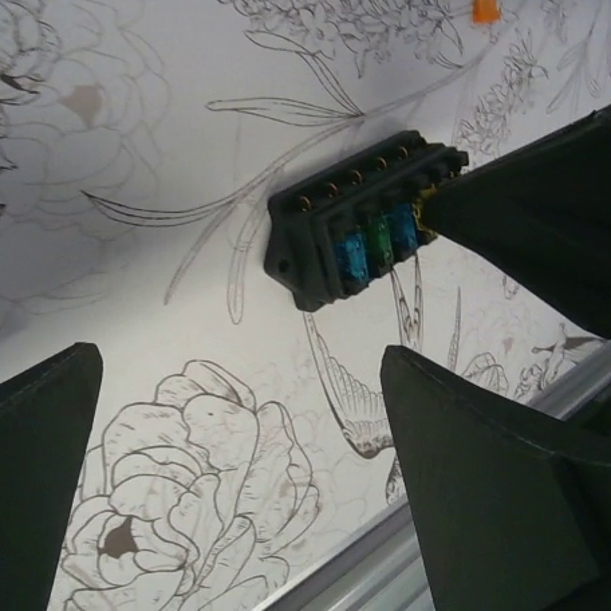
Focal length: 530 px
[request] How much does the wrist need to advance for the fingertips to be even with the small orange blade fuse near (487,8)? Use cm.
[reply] 21.2 centimeters
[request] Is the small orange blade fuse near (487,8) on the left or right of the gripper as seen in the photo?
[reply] right
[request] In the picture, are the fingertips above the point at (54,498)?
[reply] yes
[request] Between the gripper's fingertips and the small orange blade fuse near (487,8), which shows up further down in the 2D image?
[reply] the gripper's fingertips
